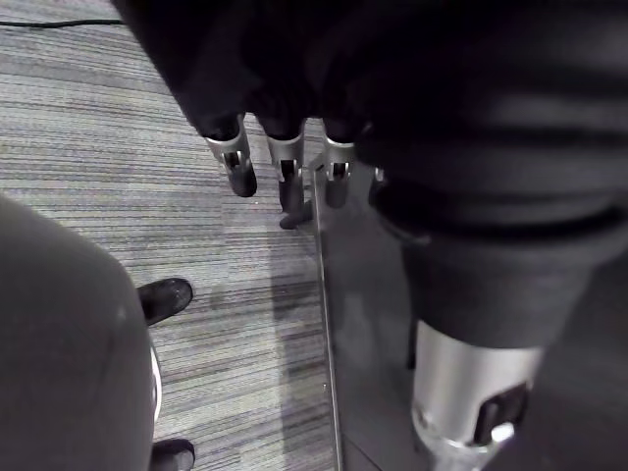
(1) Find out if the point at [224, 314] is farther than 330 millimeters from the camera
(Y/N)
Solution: Y
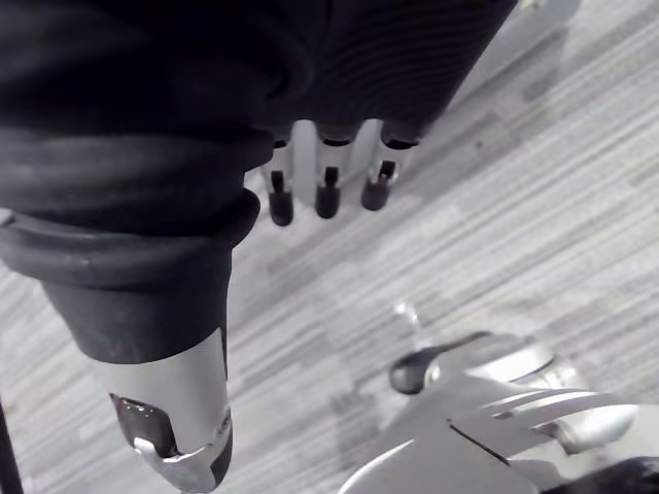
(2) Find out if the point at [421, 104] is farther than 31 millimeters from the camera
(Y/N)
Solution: Y
